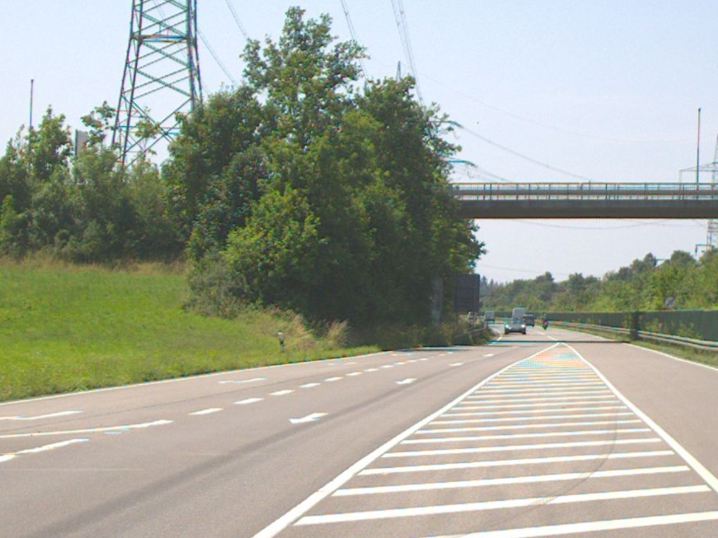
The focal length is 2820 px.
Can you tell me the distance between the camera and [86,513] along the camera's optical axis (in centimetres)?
2155

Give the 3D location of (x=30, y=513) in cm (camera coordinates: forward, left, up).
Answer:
(2155, 251, -186)

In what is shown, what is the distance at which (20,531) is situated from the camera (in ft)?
65.2

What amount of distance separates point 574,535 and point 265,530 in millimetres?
2220

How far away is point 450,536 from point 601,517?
93.7 inches

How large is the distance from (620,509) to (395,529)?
9.37 feet

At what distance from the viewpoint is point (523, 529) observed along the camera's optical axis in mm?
20073

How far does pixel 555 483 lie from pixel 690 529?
5.74m

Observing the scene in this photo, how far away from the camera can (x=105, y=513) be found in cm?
2160

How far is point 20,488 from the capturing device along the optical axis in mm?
24562

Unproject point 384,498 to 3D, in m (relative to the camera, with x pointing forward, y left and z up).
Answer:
(23.55, -0.21, -1.90)

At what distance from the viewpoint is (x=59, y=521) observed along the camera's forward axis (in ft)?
67.9

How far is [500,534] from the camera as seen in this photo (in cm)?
1967

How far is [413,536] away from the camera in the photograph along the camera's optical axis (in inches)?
763

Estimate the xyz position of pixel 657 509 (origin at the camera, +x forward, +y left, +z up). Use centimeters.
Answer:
(2227, -236, -189)

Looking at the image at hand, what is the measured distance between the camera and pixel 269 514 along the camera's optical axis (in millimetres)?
21505

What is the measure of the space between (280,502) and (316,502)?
299 mm
